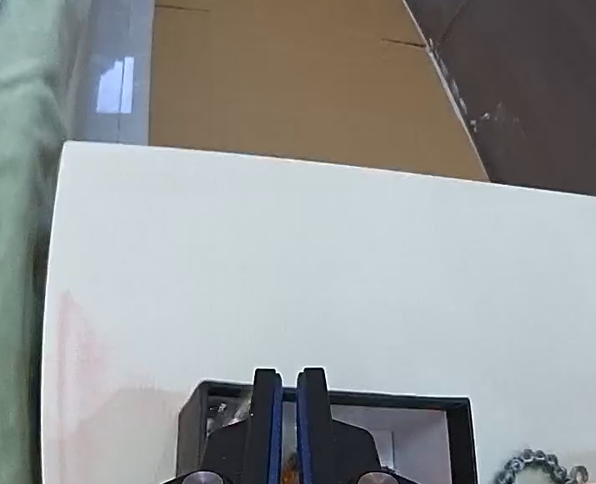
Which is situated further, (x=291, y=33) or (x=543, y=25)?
(x=291, y=33)

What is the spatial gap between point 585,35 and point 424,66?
0.46 m

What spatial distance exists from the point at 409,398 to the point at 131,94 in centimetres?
82.3

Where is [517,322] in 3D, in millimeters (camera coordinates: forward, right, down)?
(290, 133, 49)

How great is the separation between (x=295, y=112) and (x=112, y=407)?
827 mm

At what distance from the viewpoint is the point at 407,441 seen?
0.664 feet

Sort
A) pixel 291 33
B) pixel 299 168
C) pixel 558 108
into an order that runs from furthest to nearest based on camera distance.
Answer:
pixel 291 33 > pixel 558 108 > pixel 299 168

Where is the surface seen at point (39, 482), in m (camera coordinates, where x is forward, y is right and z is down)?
(0.181, -0.109, 0.102)

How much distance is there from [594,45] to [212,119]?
2.318ft

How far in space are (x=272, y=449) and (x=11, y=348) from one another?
0.545ft

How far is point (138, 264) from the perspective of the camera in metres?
0.23

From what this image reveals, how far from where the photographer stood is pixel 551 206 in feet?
1.16

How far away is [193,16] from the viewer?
101.4 centimetres

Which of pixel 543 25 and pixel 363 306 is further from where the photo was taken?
pixel 543 25

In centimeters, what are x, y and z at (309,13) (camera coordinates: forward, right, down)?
(114.4, 3.0, -54.6)

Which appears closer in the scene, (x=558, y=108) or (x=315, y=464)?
(x=315, y=464)

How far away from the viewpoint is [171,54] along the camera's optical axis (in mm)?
936

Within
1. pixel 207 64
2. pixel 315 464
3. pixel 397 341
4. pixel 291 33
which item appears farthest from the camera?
pixel 291 33

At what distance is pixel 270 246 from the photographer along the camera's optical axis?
0.848ft

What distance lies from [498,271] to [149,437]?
226 millimetres

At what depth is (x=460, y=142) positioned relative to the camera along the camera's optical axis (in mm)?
1073

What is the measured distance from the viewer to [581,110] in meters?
0.80

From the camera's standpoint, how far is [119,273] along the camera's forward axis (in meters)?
0.23
